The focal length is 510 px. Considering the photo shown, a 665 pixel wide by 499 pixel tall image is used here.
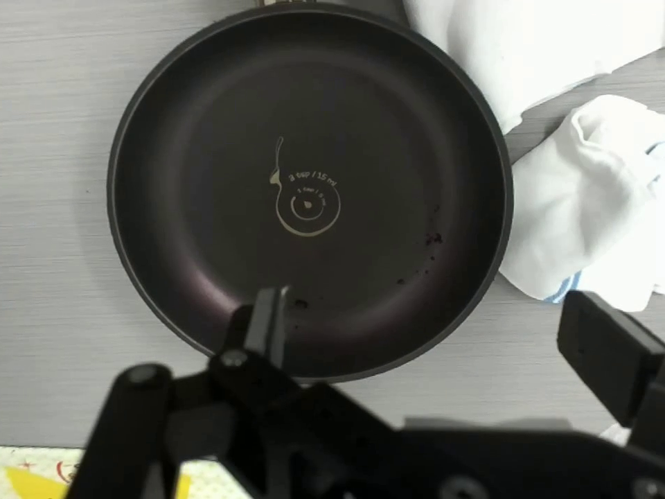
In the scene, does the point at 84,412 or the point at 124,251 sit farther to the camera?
the point at 84,412

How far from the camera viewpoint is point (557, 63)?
381 mm

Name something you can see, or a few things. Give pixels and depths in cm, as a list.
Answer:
- pan (309,263): 47.2 cm

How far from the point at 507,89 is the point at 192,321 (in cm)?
32.2

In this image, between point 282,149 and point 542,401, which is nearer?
point 282,149

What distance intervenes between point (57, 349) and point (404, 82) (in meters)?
0.435

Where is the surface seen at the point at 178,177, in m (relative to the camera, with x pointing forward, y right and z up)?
(0.442, -0.135, 0.063)

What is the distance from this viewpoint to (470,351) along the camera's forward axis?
1.680 ft

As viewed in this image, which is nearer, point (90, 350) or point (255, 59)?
point (255, 59)

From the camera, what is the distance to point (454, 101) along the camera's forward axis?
1.247 feet

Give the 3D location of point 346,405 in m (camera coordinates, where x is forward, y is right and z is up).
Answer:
(0.092, 0.002, -0.028)

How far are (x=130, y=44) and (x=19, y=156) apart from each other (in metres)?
0.147

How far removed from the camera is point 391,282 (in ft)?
1.556

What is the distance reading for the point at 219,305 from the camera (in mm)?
473

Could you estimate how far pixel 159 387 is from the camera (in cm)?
10.1

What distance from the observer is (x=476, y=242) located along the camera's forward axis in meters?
0.432

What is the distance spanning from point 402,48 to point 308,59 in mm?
72

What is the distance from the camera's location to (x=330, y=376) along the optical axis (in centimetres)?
44.0
